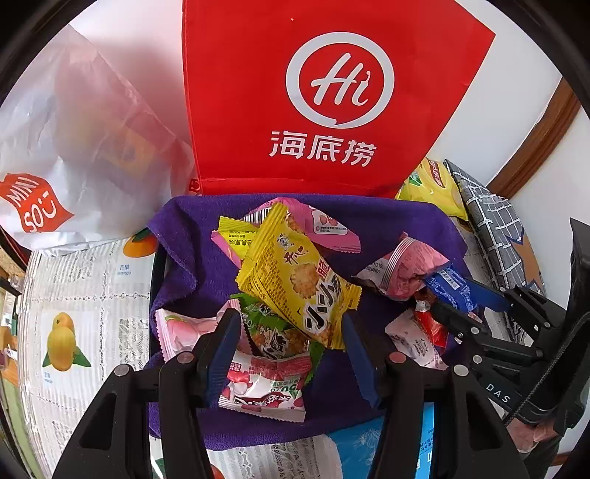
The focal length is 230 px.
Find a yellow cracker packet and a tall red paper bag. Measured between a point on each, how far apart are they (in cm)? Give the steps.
Yellow cracker packet: at (283, 272), depth ≈ 12.7 cm
Tall red paper bag: at (326, 95), depth ≈ 13.6 cm
Offset across the image ≈ 13.2 cm
Depth offset = 13.6 - 12.7 = 0.9 cm
Distance = √(offset across the image² + depth offset²) = √(13.2² + 0.9²) = 13.2 cm
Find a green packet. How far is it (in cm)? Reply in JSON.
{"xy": [275, 338], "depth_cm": 13.7}
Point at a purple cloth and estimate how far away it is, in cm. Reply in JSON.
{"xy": [199, 282], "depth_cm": 19.1}
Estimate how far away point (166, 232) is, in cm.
17.7
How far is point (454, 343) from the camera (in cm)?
19.3
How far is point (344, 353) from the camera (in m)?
0.182
